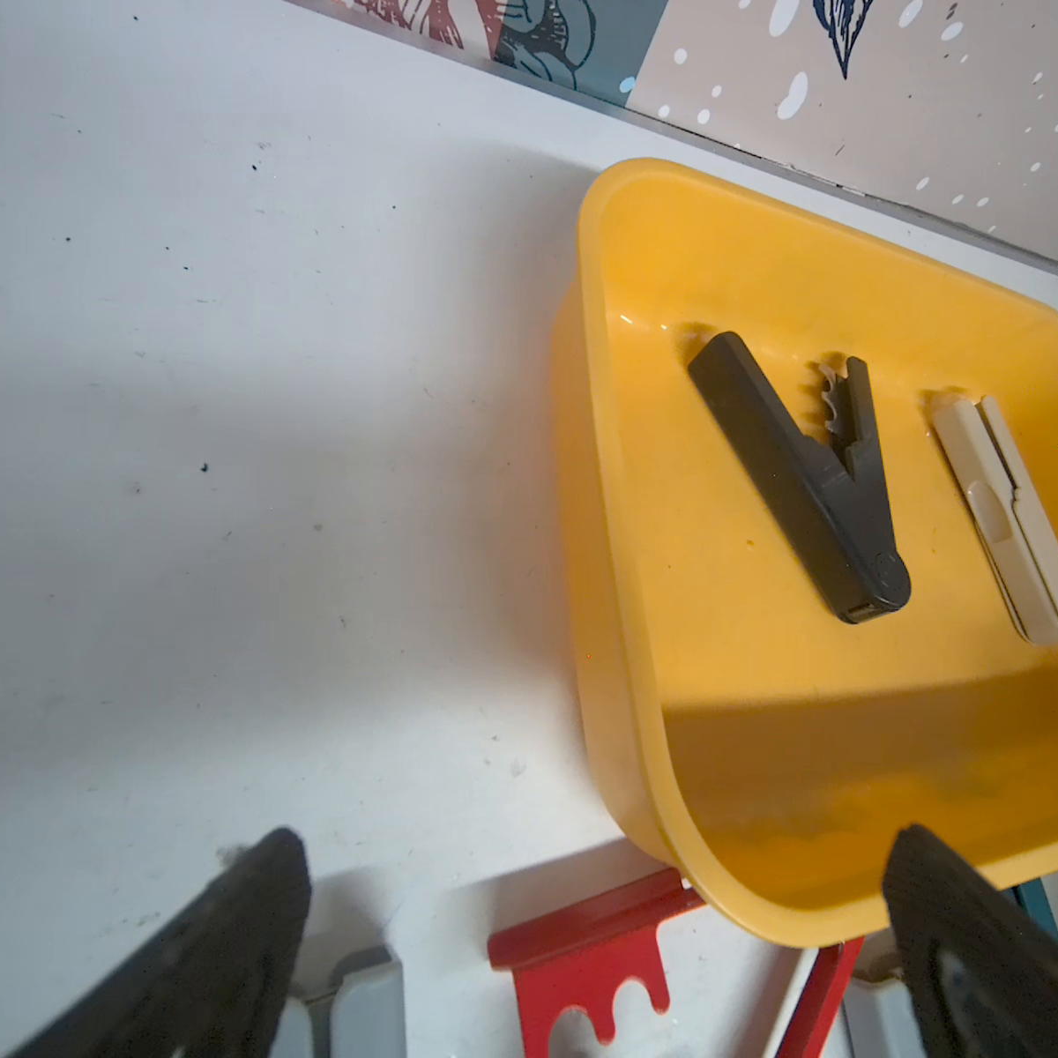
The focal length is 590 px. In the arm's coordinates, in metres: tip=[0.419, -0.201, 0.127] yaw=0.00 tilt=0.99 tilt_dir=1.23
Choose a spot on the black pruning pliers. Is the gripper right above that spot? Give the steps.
Black pruning pliers: at (824, 487)
Spot straight below the gripper: (435, 834)
Offset right in the picture: about 0.151 m
Offset up in the picture: about 0.129 m
Picture right, in the arm's axes = (cos(yaw), sin(yaw)) = (cos(0.00), sin(0.00)) = (1.000, 0.000)
Picture up, in the arm's axes = (-sin(yaw), cos(yaw)) = (0.000, 1.000)
Move = offset right * picture right + offset up * picture up = 0.151 * (1.000, 0.000) + 0.129 * (0.000, 1.000) = (0.151, 0.129) m
New position = tip + move = (0.419, -0.201) + (0.151, 0.129) = (0.570, -0.072) m
Length of the move = sqrt(0.151^2 + 0.129^2) = 0.199 m
Lined up (within 0.02 m)? 0.199 >= 0.02, so no
